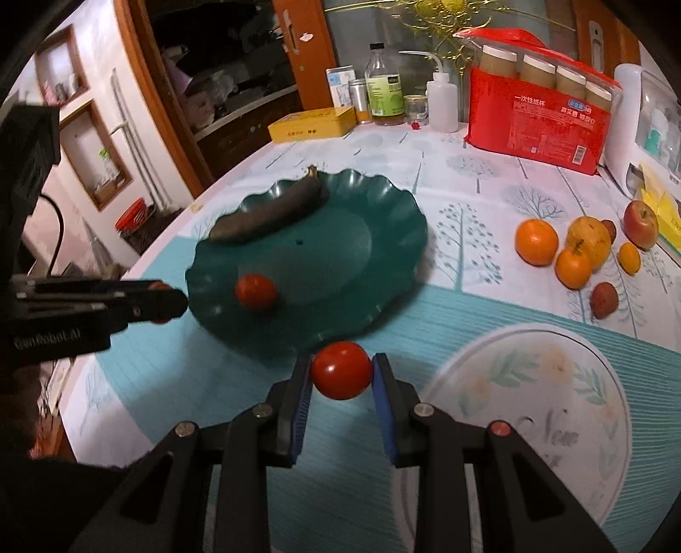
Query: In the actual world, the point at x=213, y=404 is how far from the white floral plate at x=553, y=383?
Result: 25.8 centimetres
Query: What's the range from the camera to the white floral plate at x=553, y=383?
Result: 13.2 centimetres
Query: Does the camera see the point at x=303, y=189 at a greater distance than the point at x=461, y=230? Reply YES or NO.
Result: YES
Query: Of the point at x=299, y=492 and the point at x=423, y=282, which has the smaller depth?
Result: the point at x=299, y=492
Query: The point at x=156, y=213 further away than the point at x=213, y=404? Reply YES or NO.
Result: YES
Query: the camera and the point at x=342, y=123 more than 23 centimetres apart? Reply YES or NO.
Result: YES
